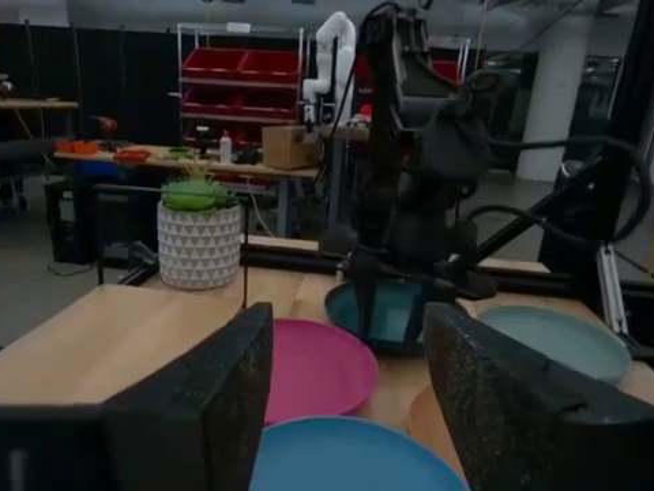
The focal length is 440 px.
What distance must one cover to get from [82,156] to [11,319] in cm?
121.0

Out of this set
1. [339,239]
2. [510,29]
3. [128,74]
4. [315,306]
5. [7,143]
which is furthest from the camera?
[510,29]

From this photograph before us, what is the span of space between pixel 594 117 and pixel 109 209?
182.31 inches

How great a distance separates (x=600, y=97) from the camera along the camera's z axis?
14.825 ft

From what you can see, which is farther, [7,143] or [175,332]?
[7,143]

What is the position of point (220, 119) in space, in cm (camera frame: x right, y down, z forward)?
(-87.2, -102.3, 357.1)

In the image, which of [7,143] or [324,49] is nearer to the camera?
[324,49]

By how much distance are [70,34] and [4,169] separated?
4.094ft

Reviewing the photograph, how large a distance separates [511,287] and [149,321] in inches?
23.04

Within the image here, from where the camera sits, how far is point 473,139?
39.3cm

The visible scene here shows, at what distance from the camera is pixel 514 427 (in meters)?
0.069

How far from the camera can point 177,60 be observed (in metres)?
3.721

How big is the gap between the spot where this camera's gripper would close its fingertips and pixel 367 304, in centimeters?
36.7

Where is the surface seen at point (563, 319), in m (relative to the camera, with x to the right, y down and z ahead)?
(0.337, 0.106, 0.633)

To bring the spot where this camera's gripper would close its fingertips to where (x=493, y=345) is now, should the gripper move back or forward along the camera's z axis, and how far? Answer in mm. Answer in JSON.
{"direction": "back", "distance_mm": 28}

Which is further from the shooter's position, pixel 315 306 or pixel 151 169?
pixel 151 169

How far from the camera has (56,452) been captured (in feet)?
0.111

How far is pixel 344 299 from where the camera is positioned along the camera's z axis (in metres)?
0.646

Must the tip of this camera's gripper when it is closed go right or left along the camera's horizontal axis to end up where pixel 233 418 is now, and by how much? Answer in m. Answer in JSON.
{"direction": "left", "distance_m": 0.023}

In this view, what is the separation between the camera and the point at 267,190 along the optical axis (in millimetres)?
3309

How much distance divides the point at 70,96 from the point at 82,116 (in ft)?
0.707

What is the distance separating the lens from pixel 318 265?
783 mm

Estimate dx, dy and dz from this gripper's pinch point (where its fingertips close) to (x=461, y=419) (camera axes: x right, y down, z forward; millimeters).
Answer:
(19, 14, -22)

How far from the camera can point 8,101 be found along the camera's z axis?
319.6cm

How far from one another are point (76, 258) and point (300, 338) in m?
2.876

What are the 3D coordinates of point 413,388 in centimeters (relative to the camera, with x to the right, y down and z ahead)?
(9.4, 15.6, 48.2)

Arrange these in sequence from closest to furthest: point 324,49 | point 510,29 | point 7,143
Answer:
point 324,49 < point 7,143 < point 510,29
